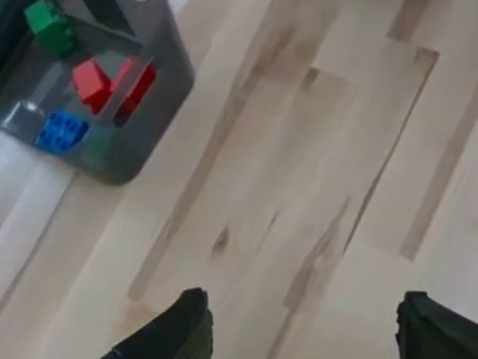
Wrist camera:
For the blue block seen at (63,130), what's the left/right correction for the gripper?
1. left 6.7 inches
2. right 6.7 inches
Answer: 1
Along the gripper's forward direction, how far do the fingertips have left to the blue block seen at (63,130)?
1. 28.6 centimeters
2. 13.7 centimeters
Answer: 1
